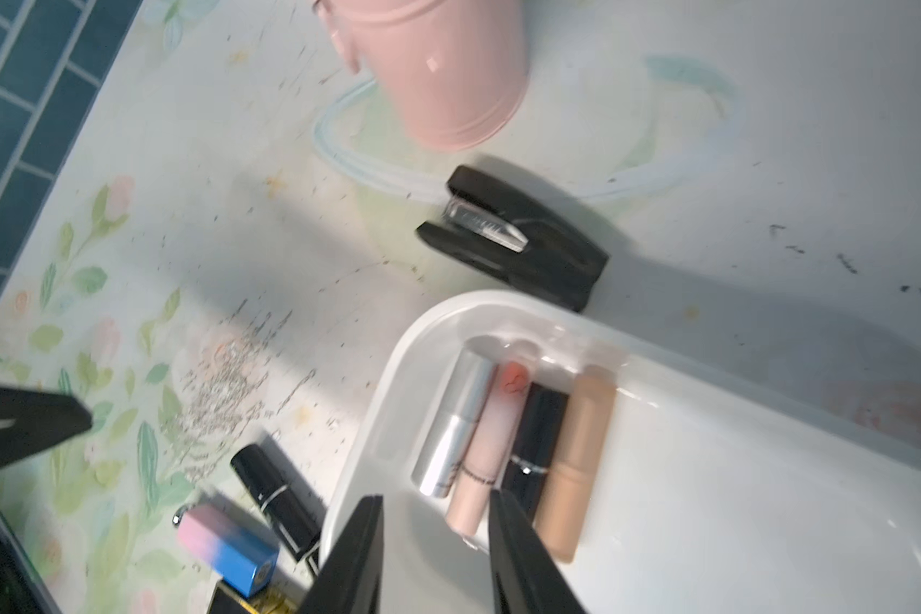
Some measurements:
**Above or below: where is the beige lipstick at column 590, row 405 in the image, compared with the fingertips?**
Above.

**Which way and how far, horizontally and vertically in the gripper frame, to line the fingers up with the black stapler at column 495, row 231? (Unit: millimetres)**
38 millimeters to the right and 28 millimeters up.

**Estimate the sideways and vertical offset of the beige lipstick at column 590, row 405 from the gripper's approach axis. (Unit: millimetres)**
81 millimeters to the right and 39 millimeters down.

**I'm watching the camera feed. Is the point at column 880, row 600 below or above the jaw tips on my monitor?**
Below.

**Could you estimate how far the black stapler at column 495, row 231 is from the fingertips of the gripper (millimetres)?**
Approximately 145 millimeters.

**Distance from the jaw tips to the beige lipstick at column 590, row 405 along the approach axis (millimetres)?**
Approximately 81 millimeters.

